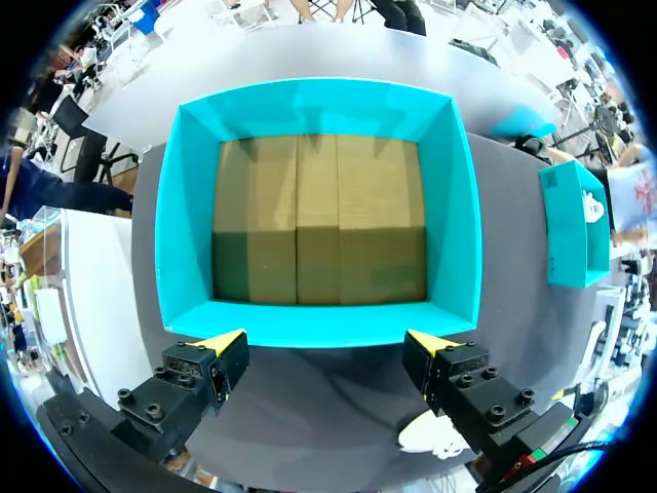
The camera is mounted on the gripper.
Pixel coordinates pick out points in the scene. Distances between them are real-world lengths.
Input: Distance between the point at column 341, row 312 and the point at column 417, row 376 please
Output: 0.212 m
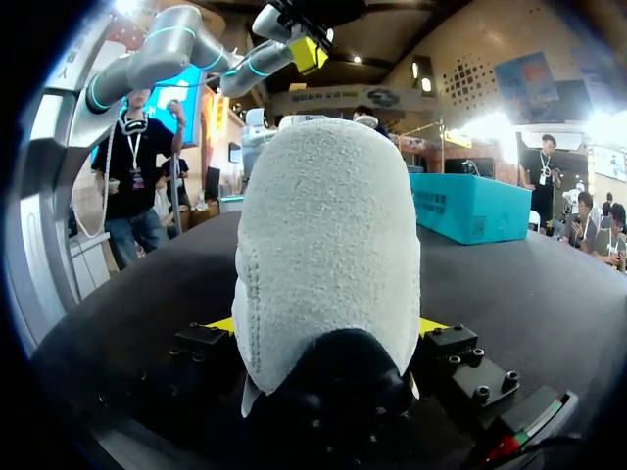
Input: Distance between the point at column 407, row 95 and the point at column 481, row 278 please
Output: 6.922 m
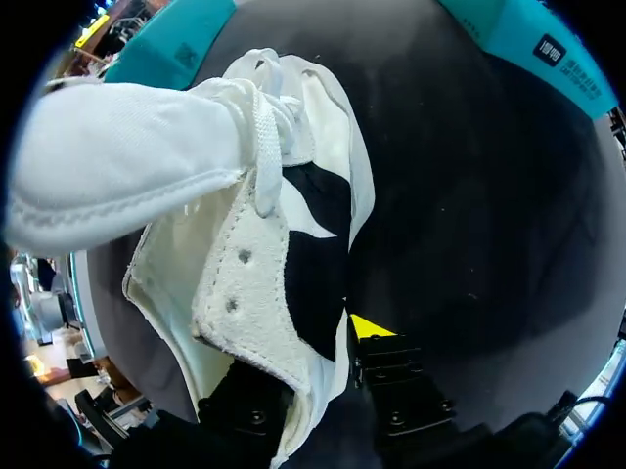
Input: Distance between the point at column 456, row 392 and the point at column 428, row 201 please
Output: 0.185 m
